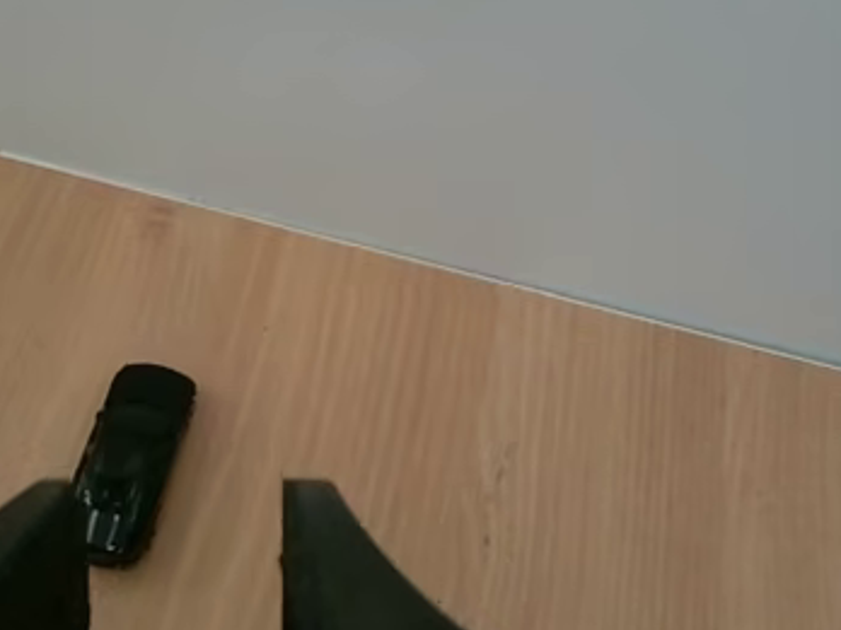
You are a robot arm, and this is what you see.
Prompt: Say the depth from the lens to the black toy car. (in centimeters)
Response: From where the picture was taken, the black toy car is about 28.1 centimetres away.

